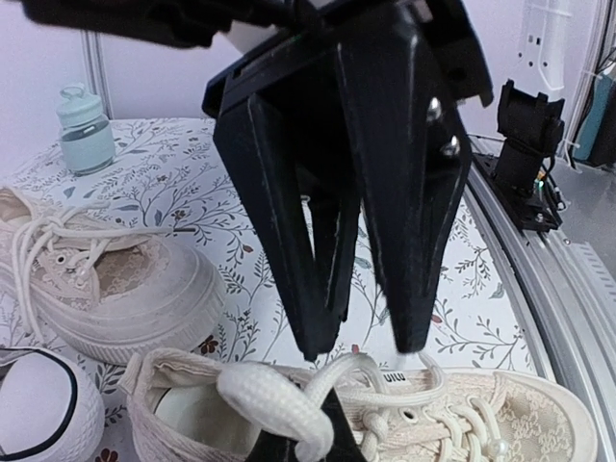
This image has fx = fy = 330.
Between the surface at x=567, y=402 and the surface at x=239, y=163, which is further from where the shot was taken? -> The surface at x=567, y=402 is further.
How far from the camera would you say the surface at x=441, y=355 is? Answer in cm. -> It's roughly 20.5 cm from the lens.
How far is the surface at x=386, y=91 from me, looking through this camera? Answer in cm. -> I'd estimate 7.0 cm.
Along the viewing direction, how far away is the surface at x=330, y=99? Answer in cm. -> I'd estimate 9.8 cm.
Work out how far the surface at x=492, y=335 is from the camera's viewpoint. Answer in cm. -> Depth: 21.7 cm.
